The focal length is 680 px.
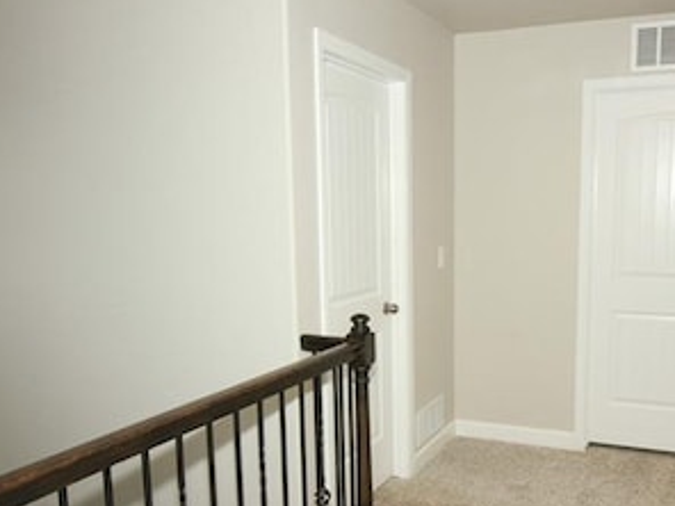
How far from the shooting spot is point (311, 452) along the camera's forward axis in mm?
2738

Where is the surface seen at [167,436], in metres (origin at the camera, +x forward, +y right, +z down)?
(1.56, -0.37, 0.42)

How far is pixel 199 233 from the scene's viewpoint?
2817 mm

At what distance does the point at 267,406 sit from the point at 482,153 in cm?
209

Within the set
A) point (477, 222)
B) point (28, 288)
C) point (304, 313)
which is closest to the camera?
point (304, 313)

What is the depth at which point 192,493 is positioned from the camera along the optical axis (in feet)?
9.56

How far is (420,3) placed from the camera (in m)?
3.43

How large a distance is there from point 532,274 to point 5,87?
2.76 metres

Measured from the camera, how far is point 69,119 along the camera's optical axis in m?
3.12

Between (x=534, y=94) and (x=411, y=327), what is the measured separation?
150cm

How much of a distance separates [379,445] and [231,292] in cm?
123

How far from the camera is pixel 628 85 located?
11.6 feet

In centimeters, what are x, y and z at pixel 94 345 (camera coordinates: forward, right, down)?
(316, -105, 42)

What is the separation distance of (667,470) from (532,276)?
1312 mm

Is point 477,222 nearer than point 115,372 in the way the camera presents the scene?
No

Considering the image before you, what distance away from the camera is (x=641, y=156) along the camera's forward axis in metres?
3.55

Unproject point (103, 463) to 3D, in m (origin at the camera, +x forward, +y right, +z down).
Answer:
(1.38, -0.45, 0.42)

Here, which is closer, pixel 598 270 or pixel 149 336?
pixel 149 336

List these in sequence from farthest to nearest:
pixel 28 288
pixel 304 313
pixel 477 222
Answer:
pixel 477 222 > pixel 28 288 > pixel 304 313

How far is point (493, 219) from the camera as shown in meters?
3.97

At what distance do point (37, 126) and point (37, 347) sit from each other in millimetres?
994

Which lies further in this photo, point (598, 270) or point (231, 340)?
point (598, 270)

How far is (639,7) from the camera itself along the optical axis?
333 cm
